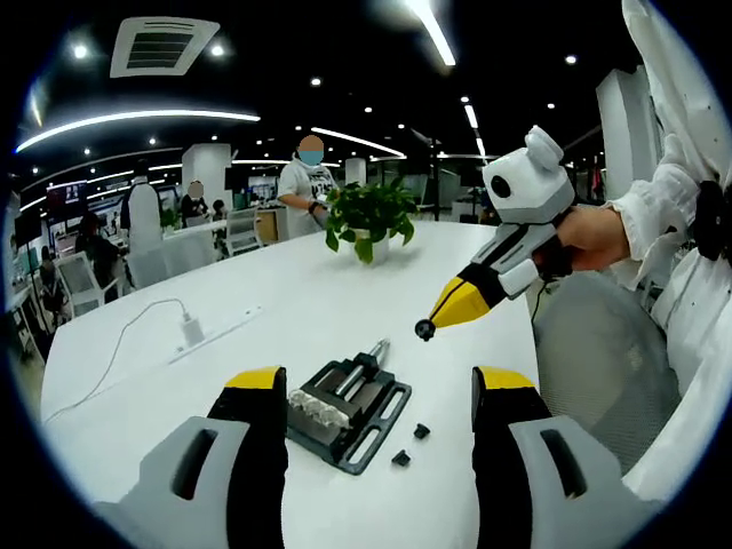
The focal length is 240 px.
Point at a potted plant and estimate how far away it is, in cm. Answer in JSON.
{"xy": [367, 216], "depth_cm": 78.2}
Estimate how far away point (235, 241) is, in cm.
286.0
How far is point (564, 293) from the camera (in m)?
0.352
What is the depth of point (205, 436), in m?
0.046
